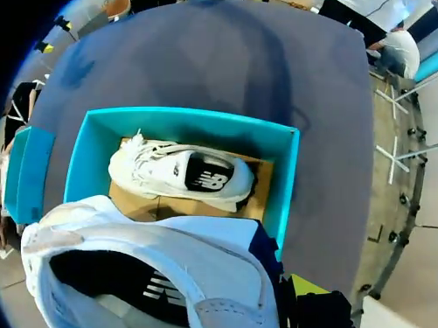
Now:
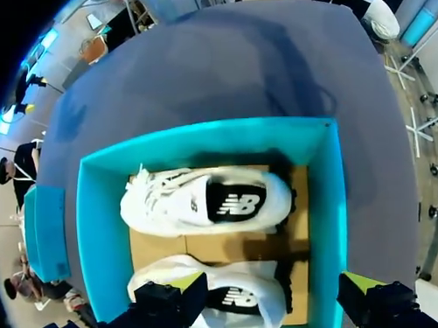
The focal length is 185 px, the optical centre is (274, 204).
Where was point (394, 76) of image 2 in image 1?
[388, 105]
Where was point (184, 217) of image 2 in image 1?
[165, 179]
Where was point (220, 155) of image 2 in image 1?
[204, 137]
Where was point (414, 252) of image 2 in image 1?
[356, 259]
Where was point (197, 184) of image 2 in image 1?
[181, 156]
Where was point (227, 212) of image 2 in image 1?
[200, 184]
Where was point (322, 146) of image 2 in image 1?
[286, 150]
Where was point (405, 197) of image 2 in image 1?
[355, 209]
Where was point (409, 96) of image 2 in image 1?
[397, 126]
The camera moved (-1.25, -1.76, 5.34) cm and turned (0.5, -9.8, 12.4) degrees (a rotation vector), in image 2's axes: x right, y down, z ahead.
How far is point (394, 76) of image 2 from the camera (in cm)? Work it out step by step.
In image 1: (388, 105)
Lens distortion: too large to triangulate
Depth by eye ≈ 111.2 cm
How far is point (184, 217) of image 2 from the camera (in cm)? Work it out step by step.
In image 1: (165, 179)
Lens distortion: too large to triangulate
Depth by eye ≈ 19.5 cm
